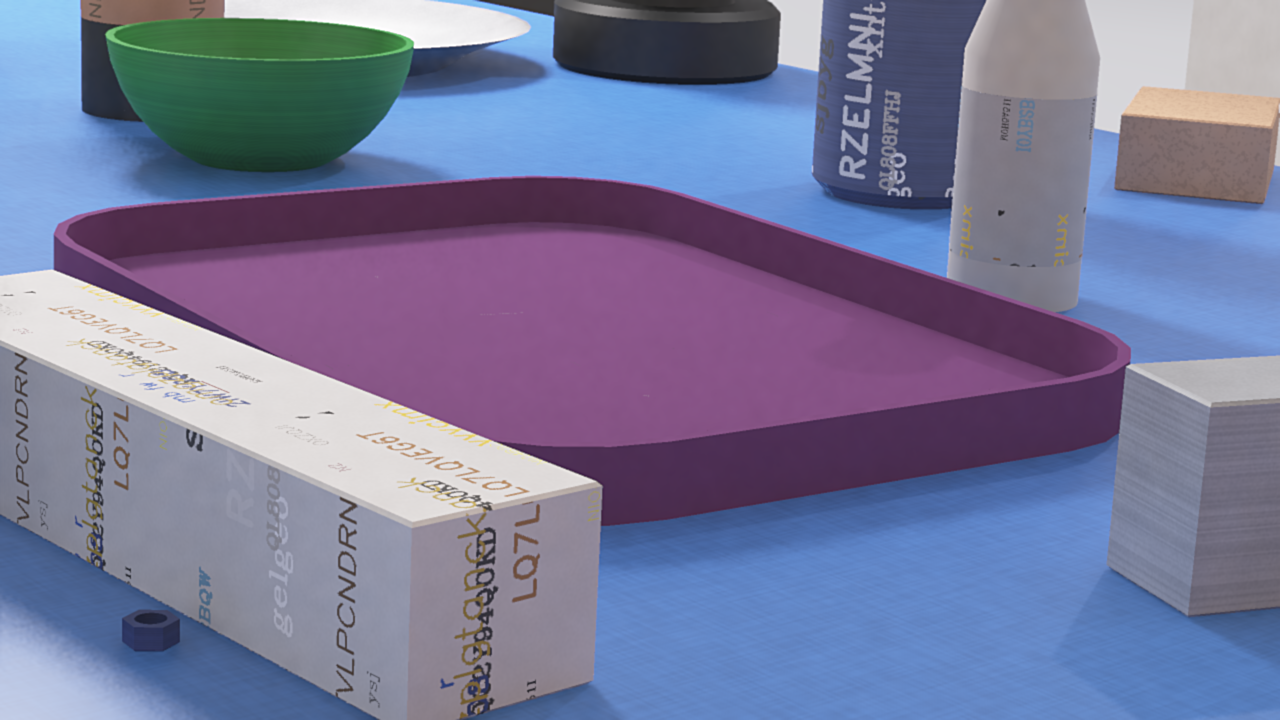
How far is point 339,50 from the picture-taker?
1.032 m

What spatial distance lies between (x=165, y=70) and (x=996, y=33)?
31.9 cm

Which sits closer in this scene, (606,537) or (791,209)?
(606,537)

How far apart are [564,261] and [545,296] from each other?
0.166 ft

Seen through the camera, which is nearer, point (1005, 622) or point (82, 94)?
point (1005, 622)

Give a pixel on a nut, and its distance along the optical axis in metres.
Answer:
(150,630), 0.492 metres

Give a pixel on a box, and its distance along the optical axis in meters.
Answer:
(1198, 144), 1.005 meters

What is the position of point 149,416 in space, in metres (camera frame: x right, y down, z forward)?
(-0.098, 0.011, 0.511)

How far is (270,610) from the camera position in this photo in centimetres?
48.7

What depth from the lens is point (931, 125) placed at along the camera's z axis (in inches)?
37.27

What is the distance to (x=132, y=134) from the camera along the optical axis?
1036mm

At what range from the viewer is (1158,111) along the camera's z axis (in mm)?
1019

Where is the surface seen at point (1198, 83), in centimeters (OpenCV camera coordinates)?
(134.2, -66.4, 613.7)

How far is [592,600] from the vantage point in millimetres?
483

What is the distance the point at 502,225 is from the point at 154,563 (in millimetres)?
378

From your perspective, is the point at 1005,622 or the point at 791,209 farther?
the point at 791,209

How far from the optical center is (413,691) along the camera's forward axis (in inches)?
18.01

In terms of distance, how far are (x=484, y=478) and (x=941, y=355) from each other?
0.284 meters

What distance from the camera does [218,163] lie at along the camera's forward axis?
96.6 cm
